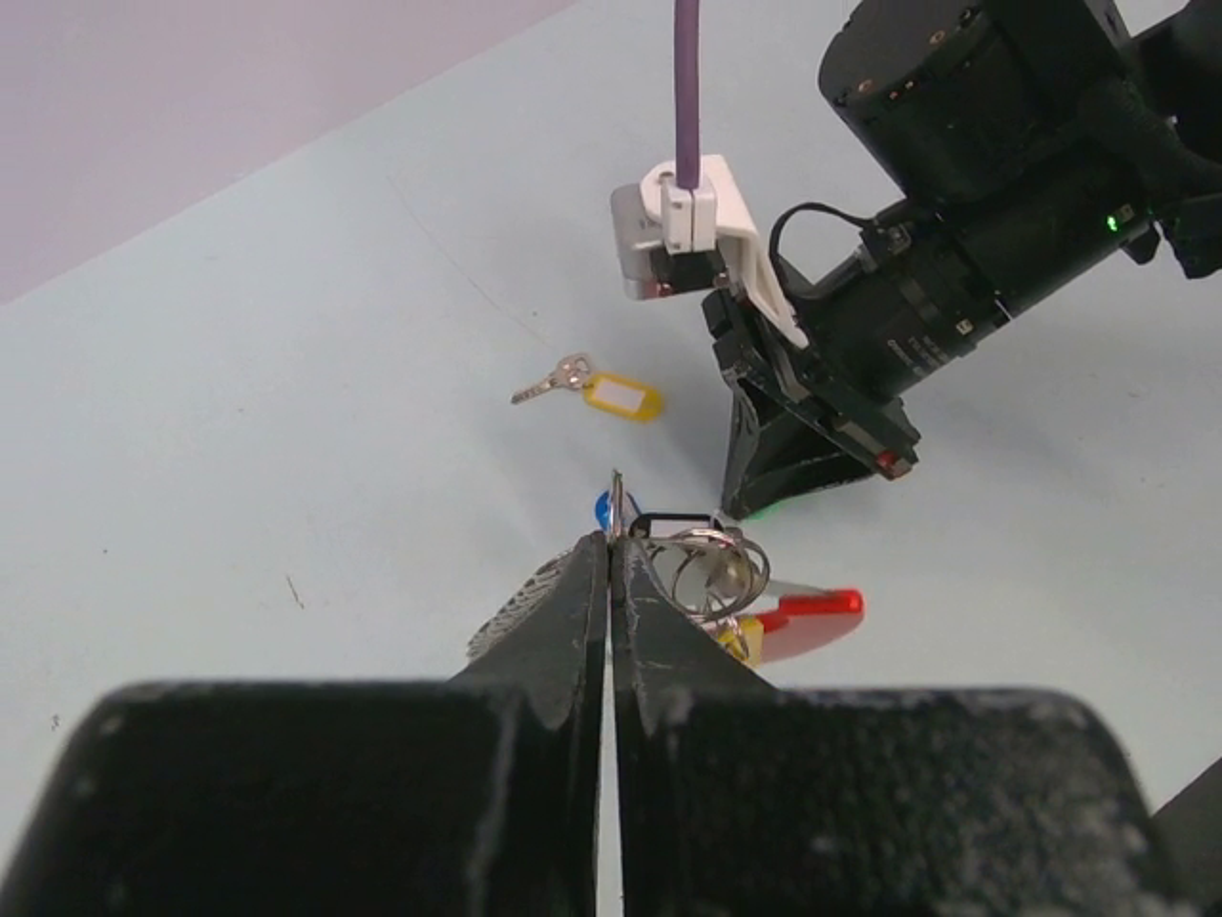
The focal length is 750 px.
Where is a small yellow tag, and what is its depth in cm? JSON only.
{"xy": [613, 392], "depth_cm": 43.4}
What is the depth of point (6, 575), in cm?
44.0
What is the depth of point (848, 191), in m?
0.488
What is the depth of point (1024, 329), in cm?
41.2
